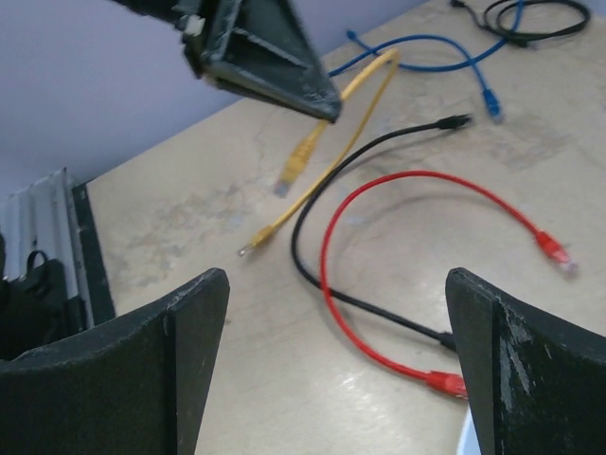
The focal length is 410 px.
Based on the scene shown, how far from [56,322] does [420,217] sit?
36.9cm

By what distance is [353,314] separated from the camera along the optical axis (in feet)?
1.135

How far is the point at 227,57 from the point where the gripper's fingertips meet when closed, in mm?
167

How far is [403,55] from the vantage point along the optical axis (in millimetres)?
585

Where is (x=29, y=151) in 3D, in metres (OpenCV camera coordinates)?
(-0.376, -0.105, 0.603)

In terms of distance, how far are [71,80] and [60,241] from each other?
21.5cm

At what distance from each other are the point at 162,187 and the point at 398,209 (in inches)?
12.27

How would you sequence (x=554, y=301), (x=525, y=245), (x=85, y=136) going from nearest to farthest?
(x=554, y=301), (x=525, y=245), (x=85, y=136)

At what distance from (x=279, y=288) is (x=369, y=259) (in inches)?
3.47

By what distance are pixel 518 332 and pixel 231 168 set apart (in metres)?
0.476

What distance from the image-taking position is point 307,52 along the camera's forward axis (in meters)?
0.256

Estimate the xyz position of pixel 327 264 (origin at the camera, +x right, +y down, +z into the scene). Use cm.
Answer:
(2.4, 3.5, 38.7)

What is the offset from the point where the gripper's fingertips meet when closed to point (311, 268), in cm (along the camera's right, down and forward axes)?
(-0.4, 1.1, 24.4)

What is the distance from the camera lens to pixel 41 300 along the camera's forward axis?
0.452 m

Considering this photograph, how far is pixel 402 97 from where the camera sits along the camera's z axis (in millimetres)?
523

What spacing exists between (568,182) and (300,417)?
1.036 feet

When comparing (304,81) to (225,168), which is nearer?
(304,81)

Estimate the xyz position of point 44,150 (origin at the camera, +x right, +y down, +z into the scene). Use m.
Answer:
(-0.361, -0.108, 0.611)

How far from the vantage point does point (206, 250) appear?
0.448 metres

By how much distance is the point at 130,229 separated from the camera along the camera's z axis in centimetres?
51.1

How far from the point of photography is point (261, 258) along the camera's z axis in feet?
1.372

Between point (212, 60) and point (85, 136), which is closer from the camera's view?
point (212, 60)

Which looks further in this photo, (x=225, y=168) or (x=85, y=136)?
(x=85, y=136)

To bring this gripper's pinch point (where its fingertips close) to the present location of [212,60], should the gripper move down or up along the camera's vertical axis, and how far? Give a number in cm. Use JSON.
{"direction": "up", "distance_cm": 12.1}

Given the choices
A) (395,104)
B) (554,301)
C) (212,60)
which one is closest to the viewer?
(212,60)

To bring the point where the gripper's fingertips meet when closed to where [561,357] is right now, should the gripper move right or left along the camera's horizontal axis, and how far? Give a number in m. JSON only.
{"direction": "right", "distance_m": 0.032}

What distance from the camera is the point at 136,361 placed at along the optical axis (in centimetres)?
8.4
